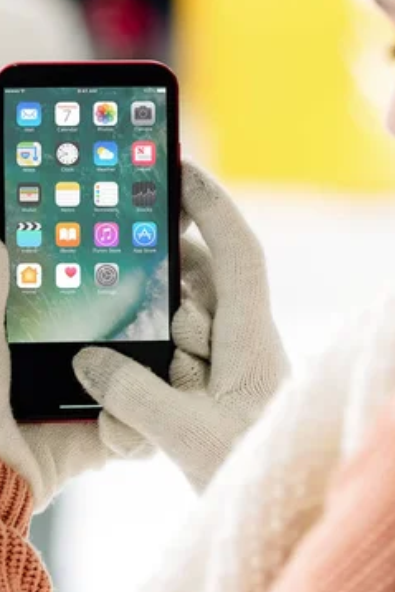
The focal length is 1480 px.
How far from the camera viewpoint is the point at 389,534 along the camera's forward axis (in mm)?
470

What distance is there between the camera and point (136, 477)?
2.38 meters

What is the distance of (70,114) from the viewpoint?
0.87 metres

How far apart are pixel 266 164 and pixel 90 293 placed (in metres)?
3.61

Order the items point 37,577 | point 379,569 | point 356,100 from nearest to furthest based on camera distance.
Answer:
point 379,569 → point 37,577 → point 356,100

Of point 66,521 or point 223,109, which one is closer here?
point 66,521

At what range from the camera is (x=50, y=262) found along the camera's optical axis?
86 centimetres

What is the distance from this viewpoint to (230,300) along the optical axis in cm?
85

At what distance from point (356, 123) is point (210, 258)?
342 cm

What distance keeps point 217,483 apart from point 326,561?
0.11m

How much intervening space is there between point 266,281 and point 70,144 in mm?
140

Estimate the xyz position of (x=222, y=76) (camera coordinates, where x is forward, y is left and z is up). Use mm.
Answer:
(4478, -74, 656)

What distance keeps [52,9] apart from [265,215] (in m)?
1.96

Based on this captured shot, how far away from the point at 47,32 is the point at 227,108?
7.07ft

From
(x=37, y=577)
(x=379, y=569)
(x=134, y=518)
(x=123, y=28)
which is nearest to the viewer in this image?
(x=379, y=569)

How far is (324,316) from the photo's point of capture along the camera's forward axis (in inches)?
130

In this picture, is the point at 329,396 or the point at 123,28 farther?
the point at 123,28

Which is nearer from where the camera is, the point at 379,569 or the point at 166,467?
the point at 379,569

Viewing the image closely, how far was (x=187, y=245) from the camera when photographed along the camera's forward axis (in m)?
0.89

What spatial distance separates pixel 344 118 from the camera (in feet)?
13.9

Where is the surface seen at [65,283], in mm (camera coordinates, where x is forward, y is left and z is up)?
(857, 76, 7)

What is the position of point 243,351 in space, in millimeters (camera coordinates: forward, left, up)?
(836, -26, -31)

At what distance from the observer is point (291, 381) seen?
0.56 meters
